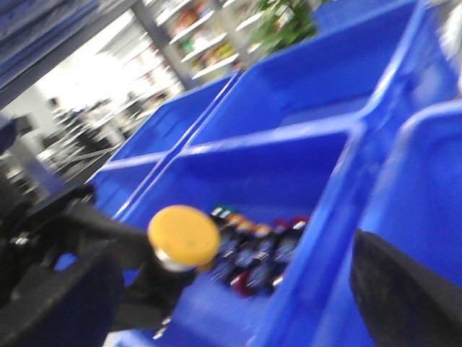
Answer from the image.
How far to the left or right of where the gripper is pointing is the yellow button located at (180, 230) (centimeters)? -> Left by 2.9 cm.
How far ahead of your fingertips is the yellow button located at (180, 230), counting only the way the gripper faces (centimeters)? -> 6.9 cm.
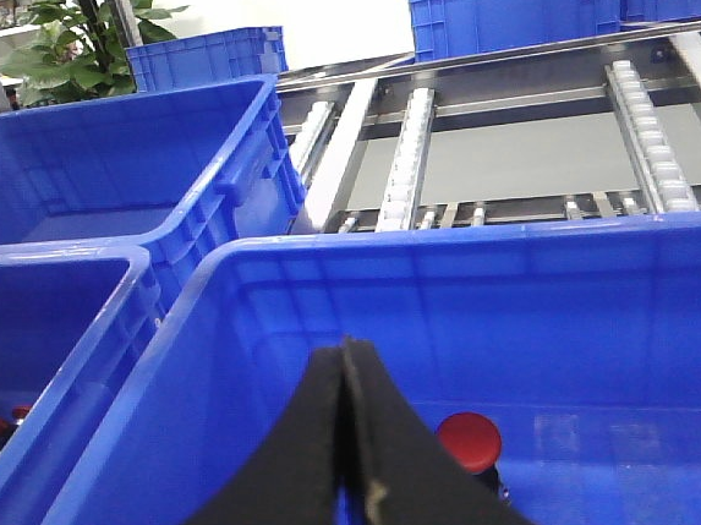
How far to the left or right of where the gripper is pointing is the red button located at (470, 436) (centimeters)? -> Right by 7.8 cm.
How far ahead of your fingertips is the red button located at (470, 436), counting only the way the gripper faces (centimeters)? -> 19.6 cm.
